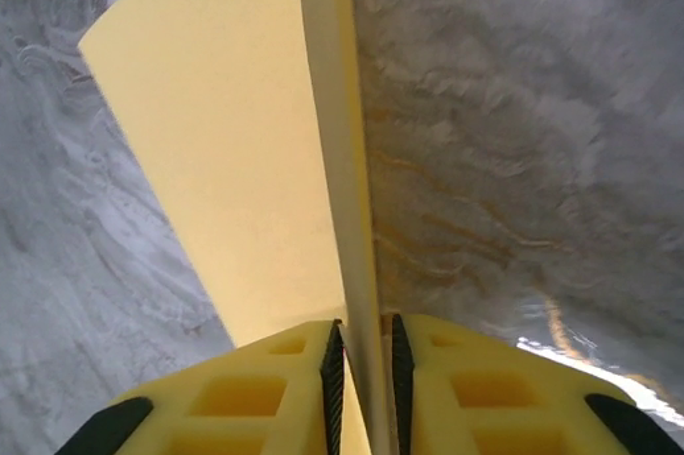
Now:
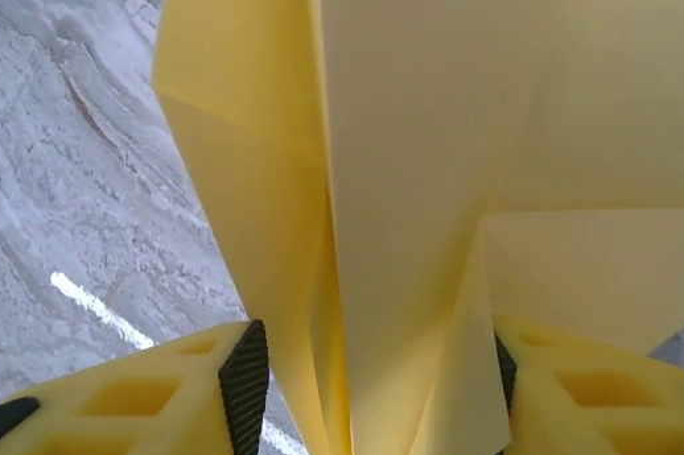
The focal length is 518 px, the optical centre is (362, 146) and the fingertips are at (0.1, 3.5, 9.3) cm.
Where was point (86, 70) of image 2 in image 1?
[100, 236]
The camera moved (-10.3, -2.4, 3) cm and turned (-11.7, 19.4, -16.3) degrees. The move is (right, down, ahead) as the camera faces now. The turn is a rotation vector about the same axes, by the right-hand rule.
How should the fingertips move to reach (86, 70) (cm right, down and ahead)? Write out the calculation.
Match in image 1: (100, 236)
Lens distortion: small
Corrected for the turn = (100, 236) rotated by (11.7, -19.4, 16.3) degrees = (-181, 11)
Disparity in x = -181 - 86 = -267 px
Pixels from centre = -181 - 362 = -543 px
Depth = (focal length * move right - pixels from centre * move ahead) / disparity = (518 * (-10.3) - (-543) * 3) / (-267) = (-5335.4 - (-1629)) / (-267) = -3706.4 / (-267) = 13.9 cm
Right of the camera = (x - centre x) * depth / focal length = (86 - 362) * 13.9 / 518 = -7.4 cm
Down from the camera = (y - centre y) * depth / focal length = (70 - 146) * 13.9 / 518 = -2.0 cm
Offset = (right, down, depth) - fingertips = (-7.4, -2.0, 13.9) - (0.1, 3.5, 9.3) = (-7.5, -5.5, 4.6) cm
Between the fingers? no
